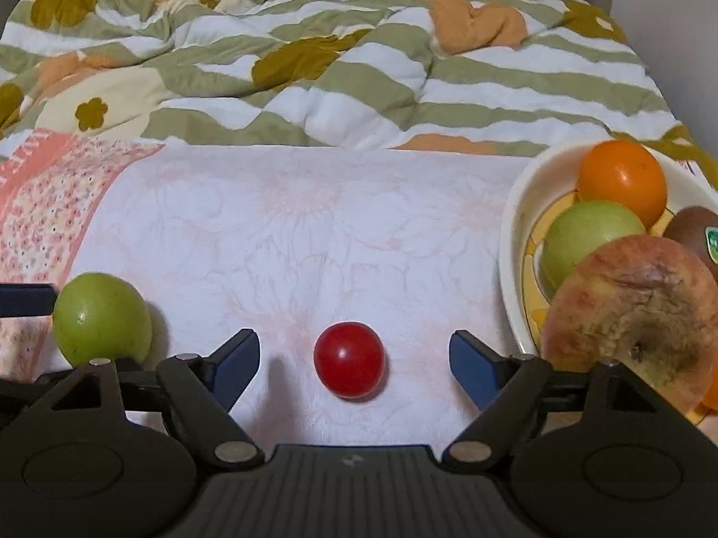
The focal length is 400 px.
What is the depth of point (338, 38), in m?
0.662
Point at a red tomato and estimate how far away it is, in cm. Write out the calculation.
Position in the image: (350, 351)
Opposite edges: (313, 363), (384, 357)
Apparent span = √((384 − 313)² + (363 − 357)²) = 71 px
Physical span ≈ 3.0 cm
Depth = focal length × physical span ÷ apparent span = 400 × 3.0 ÷ 71 = 16.9 cm
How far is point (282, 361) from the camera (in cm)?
18.4
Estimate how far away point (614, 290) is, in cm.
10.2
